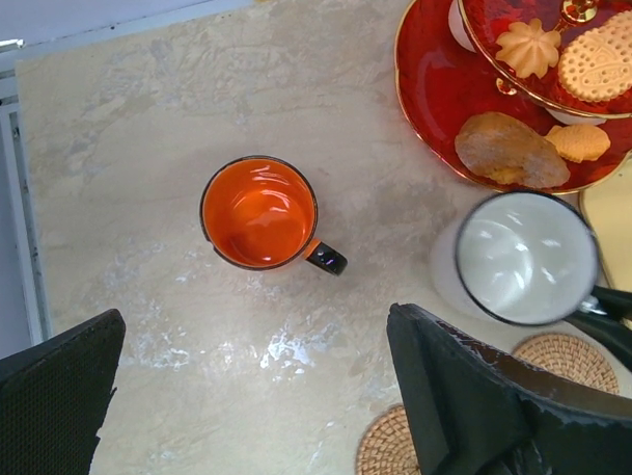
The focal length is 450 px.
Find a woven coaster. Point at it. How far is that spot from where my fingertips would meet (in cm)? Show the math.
Where the fingertips would meet: at (262, 314), depth ≈ 14.8 cm
Woven coaster: at (558, 353), depth ≈ 39.1 cm
Ahead = object depth - fingertip depth = 39.1 - 14.8 = 24.3 cm
Right of the fingertips ≈ 24.9 cm
Down from the fingertips ≈ 7.6 cm
Straight-line distance = sqrt(ahead^2 + right^2 + down^2) = sqrt(24.3^2 + 24.9^2 + 7.6^2) = 35.6 cm
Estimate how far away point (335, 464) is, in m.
0.389
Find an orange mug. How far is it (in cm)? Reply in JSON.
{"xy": [258, 211], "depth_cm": 41.9}
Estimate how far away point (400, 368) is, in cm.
13.6
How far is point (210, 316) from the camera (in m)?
0.411
